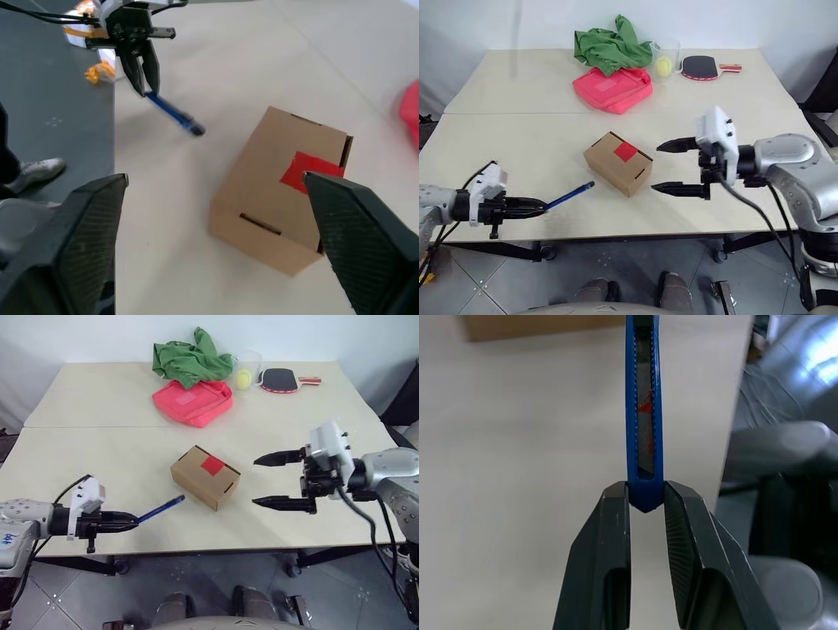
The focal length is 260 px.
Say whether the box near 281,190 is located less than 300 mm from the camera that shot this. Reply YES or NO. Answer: YES
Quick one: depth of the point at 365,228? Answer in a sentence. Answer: The point at 365,228 sits about 66 mm away.
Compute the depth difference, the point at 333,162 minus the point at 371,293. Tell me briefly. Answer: About 186 mm further away.
